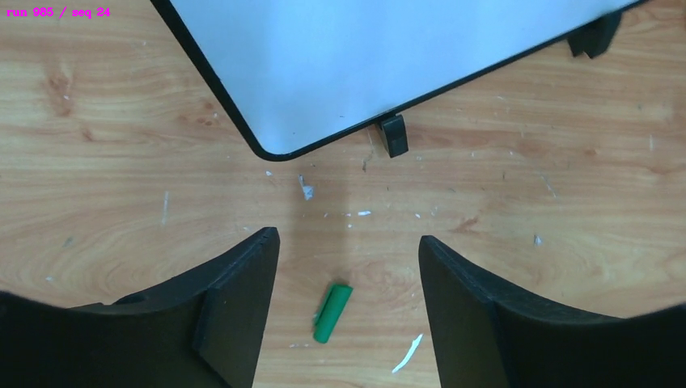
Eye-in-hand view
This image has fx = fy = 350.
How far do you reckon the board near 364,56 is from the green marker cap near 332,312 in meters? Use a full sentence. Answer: A string stretched from the board near 364,56 to the green marker cap near 332,312 would measure 0.159 meters.
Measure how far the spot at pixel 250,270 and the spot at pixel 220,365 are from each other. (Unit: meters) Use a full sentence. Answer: The estimated distance from the spot at pixel 220,365 to the spot at pixel 250,270 is 0.031 meters.
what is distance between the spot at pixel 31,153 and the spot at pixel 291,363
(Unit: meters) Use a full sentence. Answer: As the crow flies, the spot at pixel 31,153 to the spot at pixel 291,363 is 0.215 meters.
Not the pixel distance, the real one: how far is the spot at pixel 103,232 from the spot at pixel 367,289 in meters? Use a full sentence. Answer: In the real scene, the spot at pixel 103,232 and the spot at pixel 367,289 are separated by 0.177 meters, point to point.
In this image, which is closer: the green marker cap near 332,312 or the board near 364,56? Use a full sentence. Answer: Out of the green marker cap near 332,312 and the board near 364,56, closest to the camera is the board.
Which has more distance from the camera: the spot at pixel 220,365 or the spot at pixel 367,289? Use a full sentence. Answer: Comparing how far the spot at pixel 367,289 and the spot at pixel 220,365 are from the camera, the farther is the spot at pixel 367,289.
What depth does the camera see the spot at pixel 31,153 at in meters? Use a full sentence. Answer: The image puts the spot at pixel 31,153 at a depth of 0.217 meters.
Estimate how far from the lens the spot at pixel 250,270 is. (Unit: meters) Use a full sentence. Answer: The spot at pixel 250,270 is at a depth of 0.111 meters.
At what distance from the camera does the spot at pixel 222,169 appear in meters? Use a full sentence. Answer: The spot at pixel 222,169 appears at a camera distance of 0.230 meters.
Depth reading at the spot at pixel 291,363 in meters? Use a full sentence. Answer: The distance from the camera to the spot at pixel 291,363 is 0.239 meters.
